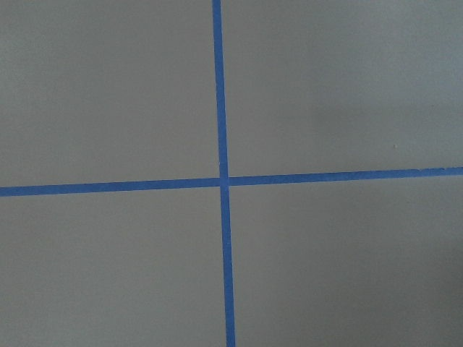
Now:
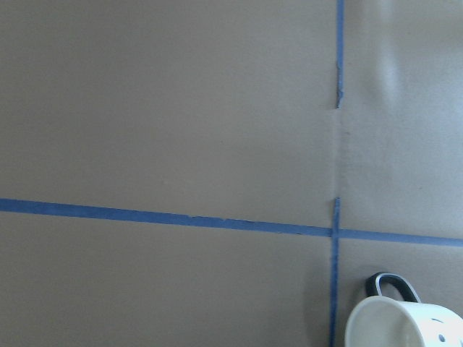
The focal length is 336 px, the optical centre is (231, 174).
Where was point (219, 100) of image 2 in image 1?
[426, 71]
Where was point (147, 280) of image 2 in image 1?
[396, 220]
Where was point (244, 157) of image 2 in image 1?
[454, 114]
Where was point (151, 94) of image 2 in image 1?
[375, 79]
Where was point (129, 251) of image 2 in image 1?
[381, 200]
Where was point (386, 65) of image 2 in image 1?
out of view
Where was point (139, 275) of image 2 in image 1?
[391, 216]
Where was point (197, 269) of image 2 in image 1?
[430, 208]
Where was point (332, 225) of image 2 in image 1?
out of view
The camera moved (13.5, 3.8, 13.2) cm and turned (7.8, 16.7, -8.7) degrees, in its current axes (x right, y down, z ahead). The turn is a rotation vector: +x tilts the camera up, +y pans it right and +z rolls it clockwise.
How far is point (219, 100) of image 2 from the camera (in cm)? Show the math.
In image 1: (426, 71)
Lens distortion: small
Corrected for the turn = (426, 71) rotated by (-7.8, -16.7, 8.7) degrees = (316, 147)
Disparity in x = 316 - 219 = 97 px
Pixels from centre = 316 - 231 = 85 px
Depth = (focal length × move right - pixels from centre × move ahead) / disparity = (336 × 13.5 - 85 × 13.2) / 97 = (4536 - 1122) / 97 = 3414 / 97 = 35.2 cm
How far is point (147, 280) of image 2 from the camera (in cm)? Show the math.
In image 1: (396, 220)
Lens distortion: small
Corrected for the turn = (396, 220) rotated by (-7.8, -16.7, 8.7) degrees = (279, 278)
Disparity in x = 279 - 147 = 132 px
Pixels from centre = 279 - 231 = 48 px
Depth = (focal length × move right - pixels from centre × move ahead) / disparity = (336 × 13.5 - 48 × 13.2) / 132 = (4536 - 633.6) / 132 = 3902.4 / 132 = 29.6 cm
